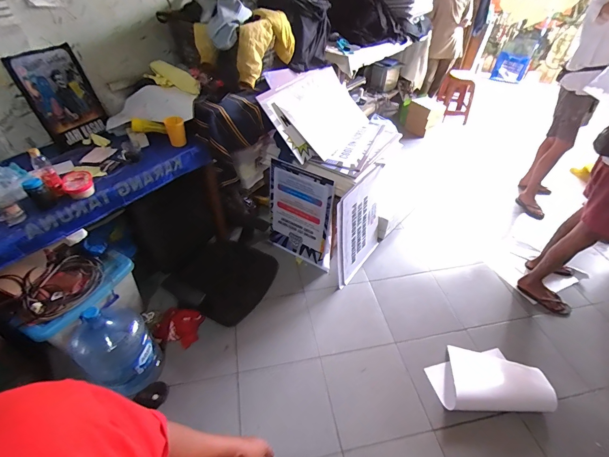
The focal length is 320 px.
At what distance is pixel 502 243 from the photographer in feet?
8.00

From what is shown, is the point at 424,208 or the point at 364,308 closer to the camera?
the point at 364,308

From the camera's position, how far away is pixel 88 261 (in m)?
1.38

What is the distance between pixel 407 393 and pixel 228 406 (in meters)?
0.80

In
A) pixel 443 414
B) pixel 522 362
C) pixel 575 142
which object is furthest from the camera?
pixel 575 142

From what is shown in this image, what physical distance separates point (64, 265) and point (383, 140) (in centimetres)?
172.8

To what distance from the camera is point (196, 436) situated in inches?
19.42

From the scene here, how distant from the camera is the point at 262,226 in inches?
83.19

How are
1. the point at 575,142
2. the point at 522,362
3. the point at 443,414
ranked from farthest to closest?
the point at 575,142, the point at 522,362, the point at 443,414

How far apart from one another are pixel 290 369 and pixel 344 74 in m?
1.90

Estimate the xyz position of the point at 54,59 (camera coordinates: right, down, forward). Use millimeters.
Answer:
(-1080, -729, 1386)

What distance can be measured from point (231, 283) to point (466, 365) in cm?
123.2

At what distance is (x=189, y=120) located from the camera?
1.49 metres

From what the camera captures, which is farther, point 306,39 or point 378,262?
point 378,262

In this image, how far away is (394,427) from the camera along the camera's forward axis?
1.35m

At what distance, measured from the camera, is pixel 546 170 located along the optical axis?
2.31m

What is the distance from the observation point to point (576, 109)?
2.00 metres

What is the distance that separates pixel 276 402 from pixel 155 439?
1.19m

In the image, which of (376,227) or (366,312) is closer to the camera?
(366,312)

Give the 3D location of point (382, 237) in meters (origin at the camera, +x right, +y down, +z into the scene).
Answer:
(0.516, 0.058, 2.115)

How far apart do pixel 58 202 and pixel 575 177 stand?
3.01 metres

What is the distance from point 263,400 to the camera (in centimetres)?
141.9

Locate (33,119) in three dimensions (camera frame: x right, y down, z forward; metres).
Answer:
(-1.165, -0.467, 1.373)
